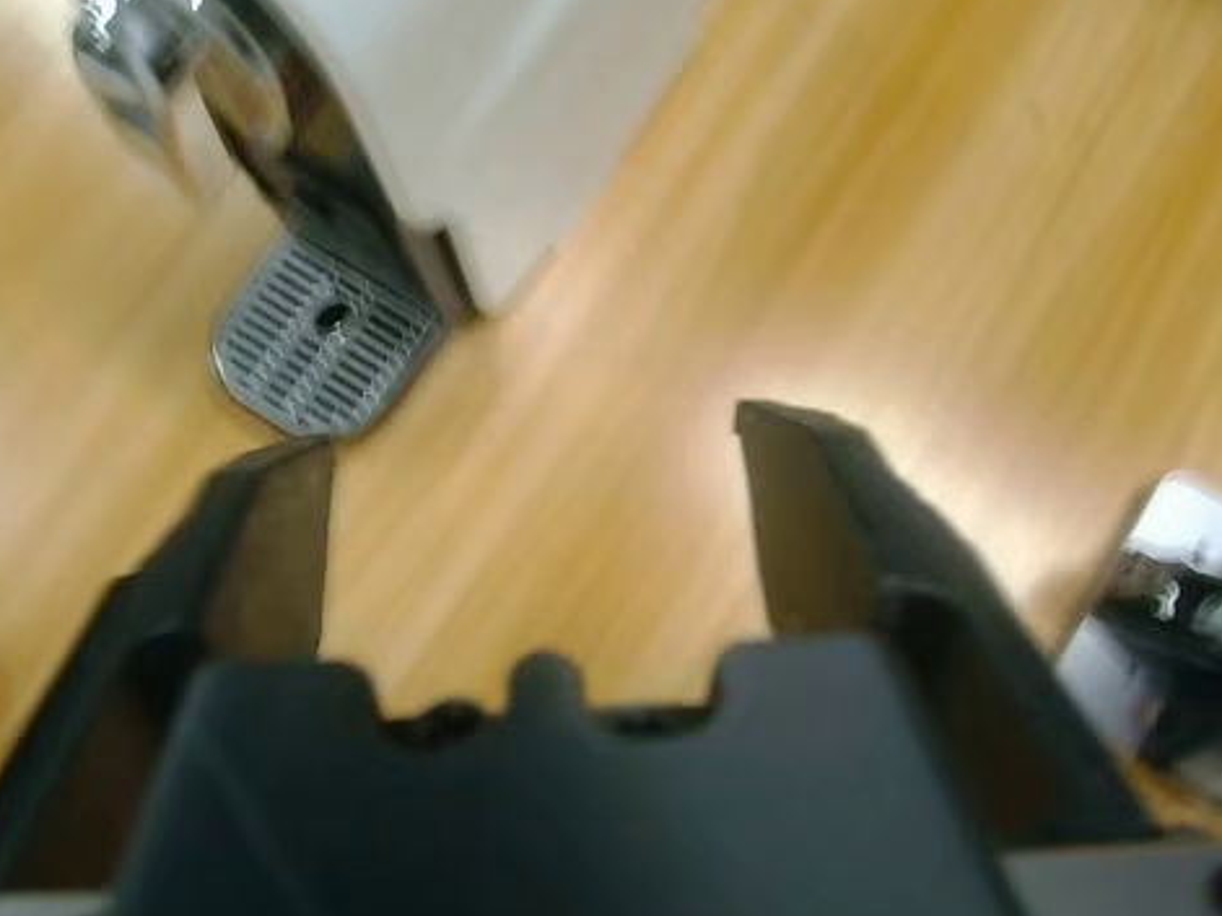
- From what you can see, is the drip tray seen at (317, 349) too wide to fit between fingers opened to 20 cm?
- No.
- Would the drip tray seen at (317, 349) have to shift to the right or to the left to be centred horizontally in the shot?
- Right.
